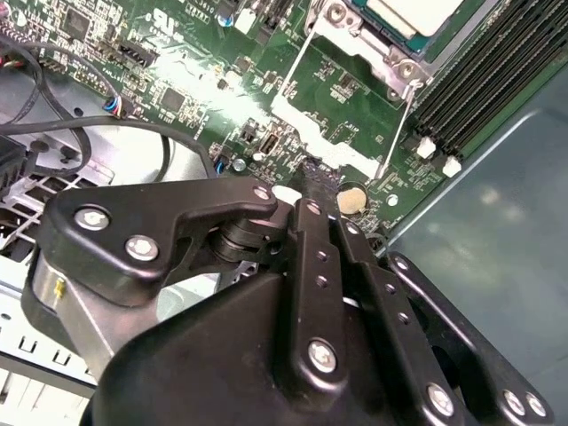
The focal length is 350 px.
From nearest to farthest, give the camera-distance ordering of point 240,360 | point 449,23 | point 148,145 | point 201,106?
point 240,360, point 449,23, point 201,106, point 148,145

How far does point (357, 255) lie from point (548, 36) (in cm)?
16.0

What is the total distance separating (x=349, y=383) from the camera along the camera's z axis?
0.069 meters

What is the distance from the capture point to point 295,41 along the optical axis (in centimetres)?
18.1

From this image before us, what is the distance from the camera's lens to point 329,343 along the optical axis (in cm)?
6.6

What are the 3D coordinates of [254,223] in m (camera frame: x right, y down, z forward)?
(-0.009, 0.004, 0.109)

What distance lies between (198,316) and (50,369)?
7.64 inches

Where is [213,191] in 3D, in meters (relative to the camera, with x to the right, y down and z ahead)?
(-0.020, -0.006, 0.103)

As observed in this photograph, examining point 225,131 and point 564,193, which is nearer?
point 564,193

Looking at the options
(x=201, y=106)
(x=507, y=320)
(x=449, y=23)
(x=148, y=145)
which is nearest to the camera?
(x=507, y=320)

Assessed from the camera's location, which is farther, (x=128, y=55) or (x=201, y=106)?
(x=201, y=106)

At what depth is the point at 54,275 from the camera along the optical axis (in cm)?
7.0

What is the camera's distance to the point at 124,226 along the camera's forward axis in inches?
2.87

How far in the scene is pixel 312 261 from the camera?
8.9cm

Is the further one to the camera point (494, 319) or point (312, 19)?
point (312, 19)

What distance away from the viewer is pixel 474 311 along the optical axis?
0.157 meters

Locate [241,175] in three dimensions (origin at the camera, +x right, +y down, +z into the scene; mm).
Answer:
(-26, -23, 225)

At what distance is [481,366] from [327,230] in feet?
0.182

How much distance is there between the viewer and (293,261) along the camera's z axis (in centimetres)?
9.0

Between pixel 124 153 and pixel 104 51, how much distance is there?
67 millimetres

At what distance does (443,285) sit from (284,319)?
138 millimetres

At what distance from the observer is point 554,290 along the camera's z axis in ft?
0.437

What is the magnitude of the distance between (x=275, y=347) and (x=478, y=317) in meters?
0.124
